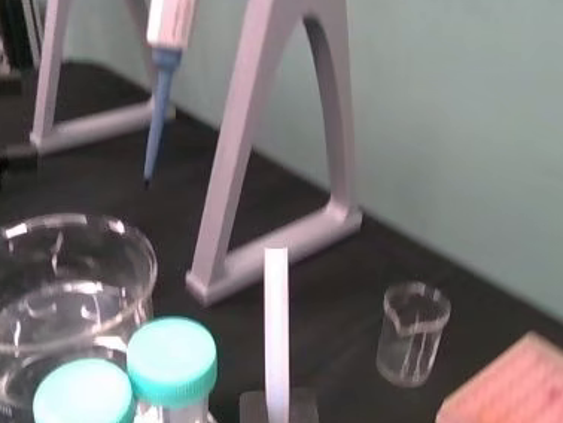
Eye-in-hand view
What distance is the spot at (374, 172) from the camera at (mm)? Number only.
869
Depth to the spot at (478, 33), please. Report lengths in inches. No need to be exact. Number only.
27
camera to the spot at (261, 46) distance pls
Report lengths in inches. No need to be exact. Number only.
14
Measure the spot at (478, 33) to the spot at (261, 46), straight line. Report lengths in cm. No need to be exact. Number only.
42
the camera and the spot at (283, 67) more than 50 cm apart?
Yep
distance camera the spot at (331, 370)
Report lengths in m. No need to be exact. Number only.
0.38
